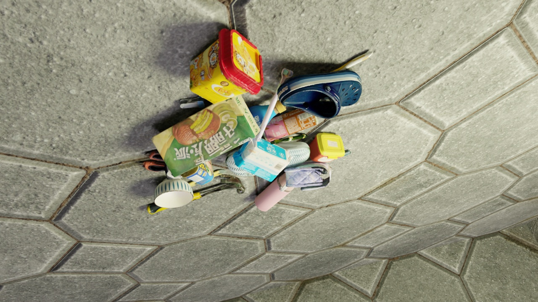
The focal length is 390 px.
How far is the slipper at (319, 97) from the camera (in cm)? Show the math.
Edge pixels: (278, 100), (361, 89)
Actual size across the view ≈ 19.6 cm
Size in the image = √((361 - 278)² + (100 - 89)²) = 84 px
Distance from the camera = focal length · actual size / size in the image = 390 · 19.6 / 84 = 91.0 cm
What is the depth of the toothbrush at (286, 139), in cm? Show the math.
Edge pixels: (270, 142), (306, 134)
Actual size across the view ≈ 10.1 cm
Size in the image = √((306 - 270)² + (142 - 134)²) = 37 px
Distance from the camera = focal length · actual size / size in the image = 390 · 10.1 / 37 = 106.5 cm
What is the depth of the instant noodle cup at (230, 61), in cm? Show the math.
Edge pixels: (225, 28), (225, 100)
Actual size across the view ≈ 14.4 cm
Size in the image = 100 - 28 = 72 px
Distance from the camera = focal length · actual size / size in the image = 390 · 14.4 / 72 = 78.0 cm
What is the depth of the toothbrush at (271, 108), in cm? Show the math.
Edge pixels: (289, 69), (254, 140)
Actual size across the view ≈ 18.8 cm
Size in the image = √((289 - 254)² + (140 - 69)²) = 79 px
Distance from the camera = focal length · actual size / size in the image = 390 · 18.8 / 79 = 92.8 cm
